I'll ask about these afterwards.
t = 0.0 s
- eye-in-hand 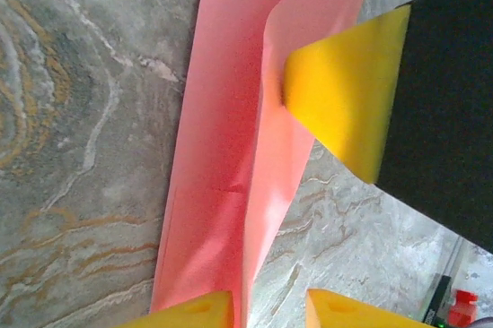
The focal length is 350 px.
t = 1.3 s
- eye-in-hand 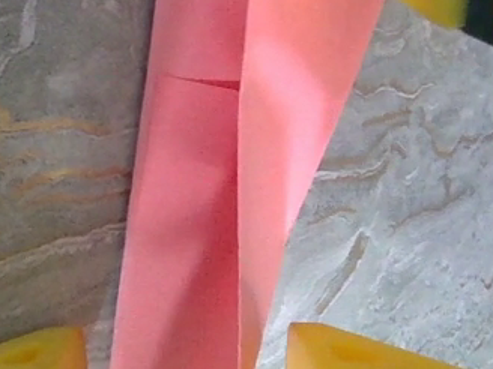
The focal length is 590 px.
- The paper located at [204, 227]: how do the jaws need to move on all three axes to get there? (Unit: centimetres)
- Right: 0.4 cm, then up: 1.2 cm, then forward: 1.8 cm
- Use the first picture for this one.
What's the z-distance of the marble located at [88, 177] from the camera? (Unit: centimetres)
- 7.4 cm
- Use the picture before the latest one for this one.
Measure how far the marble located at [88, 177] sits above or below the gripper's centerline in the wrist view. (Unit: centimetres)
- Up: 4.0 cm
